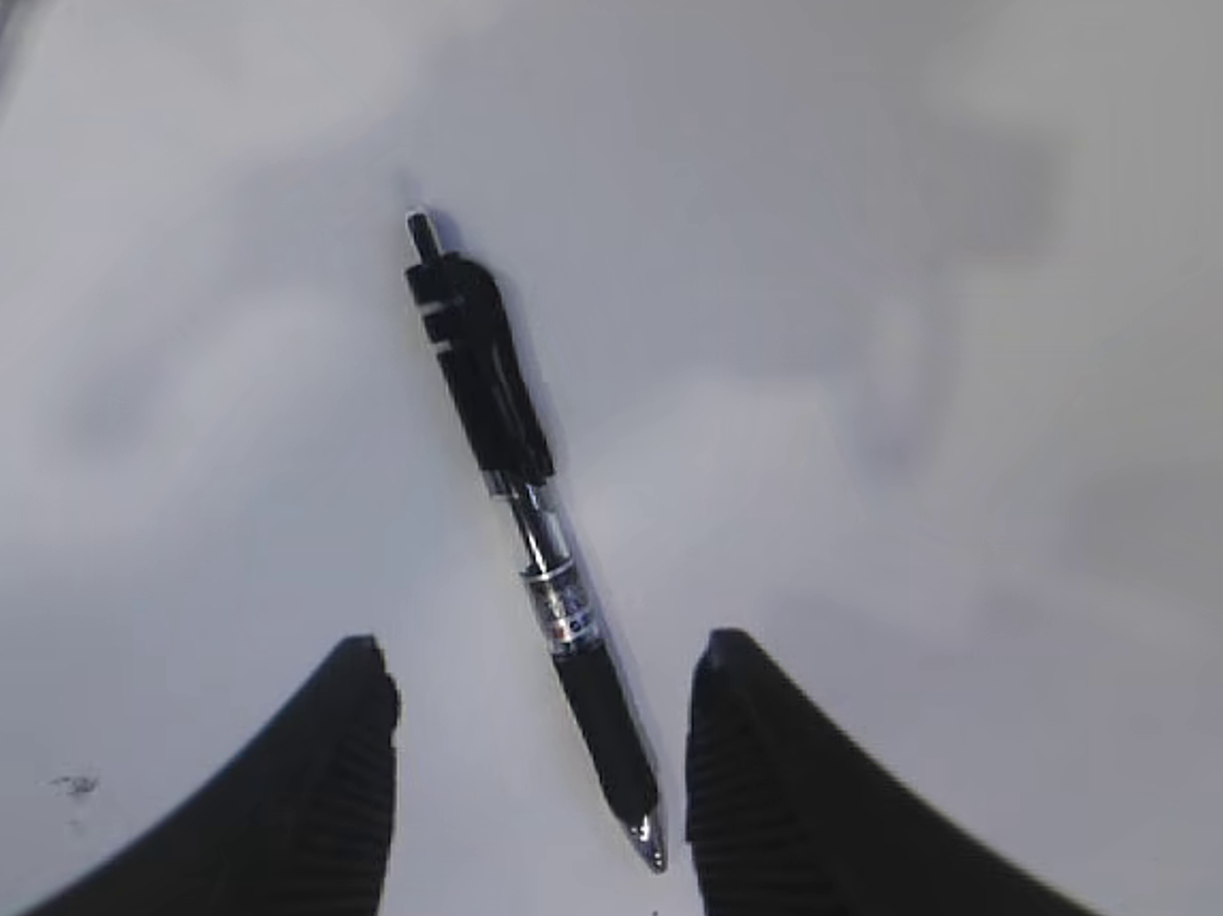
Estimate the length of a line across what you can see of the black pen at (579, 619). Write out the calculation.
Physical span ≈ 14.2 cm
Edges: (426, 215), (663, 837)
Apparent span = √((663 - 426)² + (837 - 215)²) = 666 px
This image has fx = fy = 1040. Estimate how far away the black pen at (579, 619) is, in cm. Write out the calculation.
Depth = focal length · physical span / apparent span = 1040 · 14.2 / 666 = 22.2 cm
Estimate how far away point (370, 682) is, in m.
0.10
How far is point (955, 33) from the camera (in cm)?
20.9
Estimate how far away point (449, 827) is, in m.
0.23
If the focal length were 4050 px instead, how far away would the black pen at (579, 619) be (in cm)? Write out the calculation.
Depth = focal length · physical span / apparent span = 4050 · 14.2 / 666 = 86.4 cm
